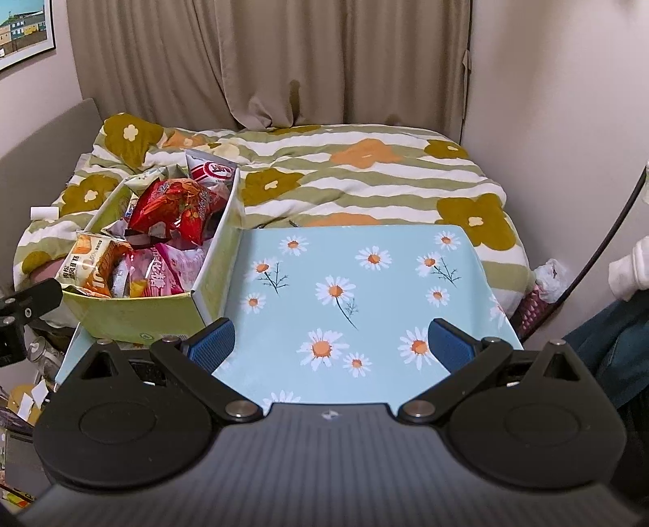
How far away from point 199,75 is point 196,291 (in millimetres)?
1454

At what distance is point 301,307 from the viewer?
0.44 meters

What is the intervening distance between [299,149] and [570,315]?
47.76 inches

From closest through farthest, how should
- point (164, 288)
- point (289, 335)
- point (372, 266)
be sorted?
point (164, 288), point (289, 335), point (372, 266)

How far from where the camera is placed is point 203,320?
34.1cm

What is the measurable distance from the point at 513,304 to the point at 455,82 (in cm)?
118.1

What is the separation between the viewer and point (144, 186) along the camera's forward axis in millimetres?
443

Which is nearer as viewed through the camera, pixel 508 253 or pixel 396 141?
pixel 508 253

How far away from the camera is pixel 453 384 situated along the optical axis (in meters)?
0.07

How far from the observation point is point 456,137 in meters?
1.49

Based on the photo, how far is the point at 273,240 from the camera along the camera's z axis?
0.55 m

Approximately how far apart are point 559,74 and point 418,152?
0.69m

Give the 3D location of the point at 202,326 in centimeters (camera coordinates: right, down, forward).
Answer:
(-15.6, 9.2, 34.3)

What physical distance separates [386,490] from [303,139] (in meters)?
1.32

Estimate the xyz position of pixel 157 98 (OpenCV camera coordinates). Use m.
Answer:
(-0.955, -0.859, 1.338)

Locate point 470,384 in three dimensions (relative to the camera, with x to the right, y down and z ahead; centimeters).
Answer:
(3.6, 3.3, 6.5)

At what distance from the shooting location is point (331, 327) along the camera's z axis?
41.8 centimetres

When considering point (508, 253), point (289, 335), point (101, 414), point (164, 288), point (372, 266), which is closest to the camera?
point (101, 414)

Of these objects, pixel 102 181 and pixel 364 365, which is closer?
pixel 364 365

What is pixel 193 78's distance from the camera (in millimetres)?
1286

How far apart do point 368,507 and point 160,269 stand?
0.40 metres

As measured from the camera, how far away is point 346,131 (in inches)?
51.93

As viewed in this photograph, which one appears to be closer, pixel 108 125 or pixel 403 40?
pixel 108 125
